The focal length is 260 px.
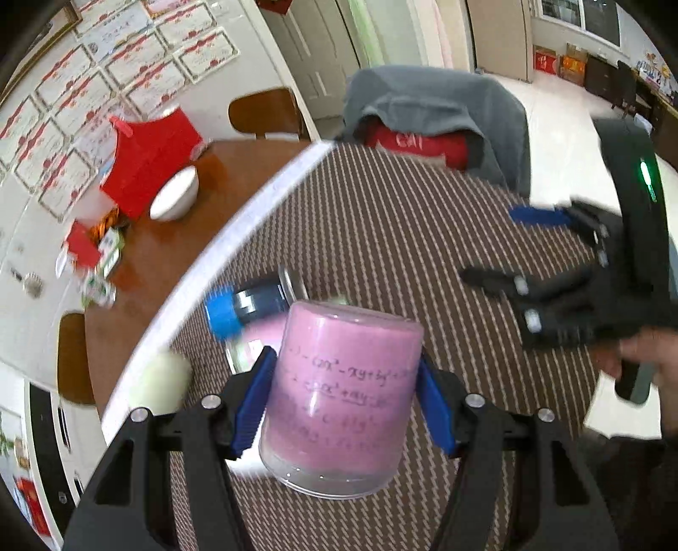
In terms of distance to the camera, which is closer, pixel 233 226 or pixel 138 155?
pixel 233 226

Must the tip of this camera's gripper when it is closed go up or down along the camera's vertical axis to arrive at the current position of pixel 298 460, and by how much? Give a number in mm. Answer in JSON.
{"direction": "down", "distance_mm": 29}

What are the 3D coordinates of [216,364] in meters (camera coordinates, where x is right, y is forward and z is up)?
(-0.172, 0.322, -0.112)

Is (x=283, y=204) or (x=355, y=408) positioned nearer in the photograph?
(x=355, y=408)

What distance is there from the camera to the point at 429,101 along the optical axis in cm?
48.6

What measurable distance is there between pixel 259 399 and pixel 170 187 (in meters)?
0.76

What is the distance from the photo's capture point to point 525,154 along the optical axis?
1.417 ft

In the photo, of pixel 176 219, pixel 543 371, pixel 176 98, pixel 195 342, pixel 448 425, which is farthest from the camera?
pixel 176 98

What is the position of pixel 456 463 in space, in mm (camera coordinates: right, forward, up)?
(112, 190, -174)

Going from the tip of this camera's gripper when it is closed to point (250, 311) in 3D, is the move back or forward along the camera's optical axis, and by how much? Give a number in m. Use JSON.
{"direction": "forward", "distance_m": 0.144}

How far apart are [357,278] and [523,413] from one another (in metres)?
0.25

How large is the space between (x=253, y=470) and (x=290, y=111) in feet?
2.91

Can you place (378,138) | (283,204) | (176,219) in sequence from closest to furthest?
(283,204)
(176,219)
(378,138)

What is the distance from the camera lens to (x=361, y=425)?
0.08 m

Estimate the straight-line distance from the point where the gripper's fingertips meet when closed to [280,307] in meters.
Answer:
0.15

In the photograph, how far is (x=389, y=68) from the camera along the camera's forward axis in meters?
0.49

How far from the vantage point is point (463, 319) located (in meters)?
0.26

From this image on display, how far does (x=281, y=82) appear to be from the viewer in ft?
3.55

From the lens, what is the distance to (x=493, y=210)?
0.31 m

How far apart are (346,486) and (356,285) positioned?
254 mm

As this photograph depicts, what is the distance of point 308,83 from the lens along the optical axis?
1798mm

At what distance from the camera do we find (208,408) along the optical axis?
6.8 cm

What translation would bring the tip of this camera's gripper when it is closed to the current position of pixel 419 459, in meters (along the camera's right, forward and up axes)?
(0.077, 0.073, -0.136)

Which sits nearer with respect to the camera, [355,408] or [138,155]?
[355,408]

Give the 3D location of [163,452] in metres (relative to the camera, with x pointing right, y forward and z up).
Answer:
(-0.057, 0.056, -0.054)

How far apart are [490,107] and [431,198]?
325 millimetres

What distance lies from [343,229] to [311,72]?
218.5cm
